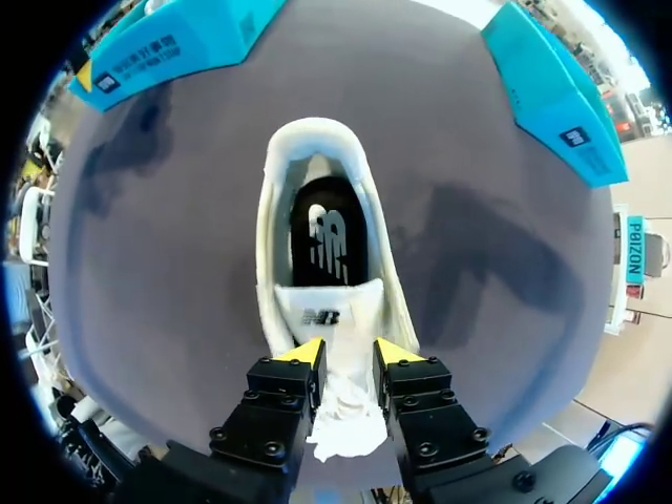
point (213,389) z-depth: 19 centimetres
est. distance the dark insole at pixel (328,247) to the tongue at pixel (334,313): 7 centimetres
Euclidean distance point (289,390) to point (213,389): 21 centimetres
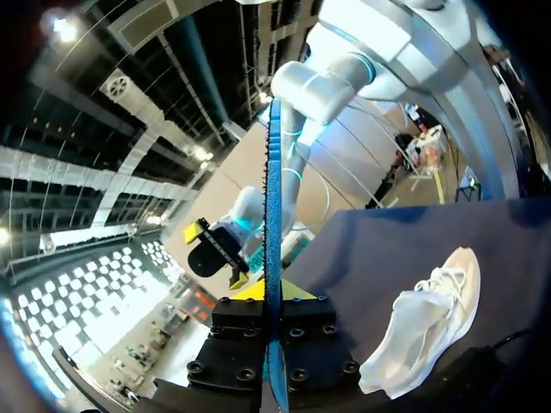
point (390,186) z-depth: 222 centimetres
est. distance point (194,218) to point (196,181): 515 centimetres
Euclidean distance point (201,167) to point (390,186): 671 centimetres
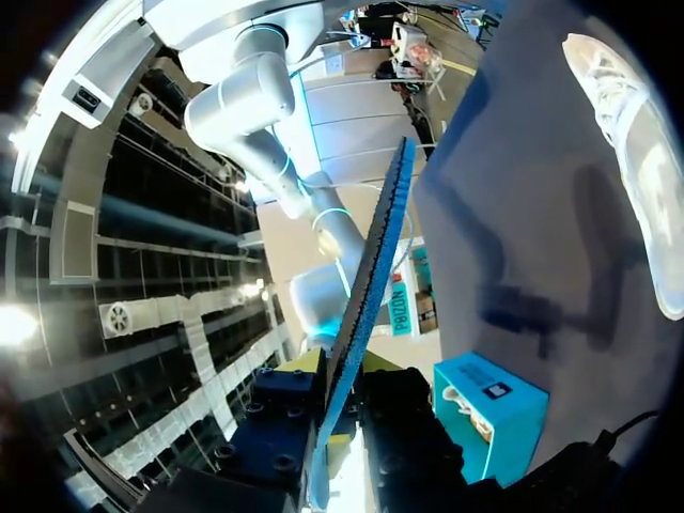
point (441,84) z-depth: 139 centimetres
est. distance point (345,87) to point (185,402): 608 centimetres
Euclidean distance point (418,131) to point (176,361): 579 centimetres
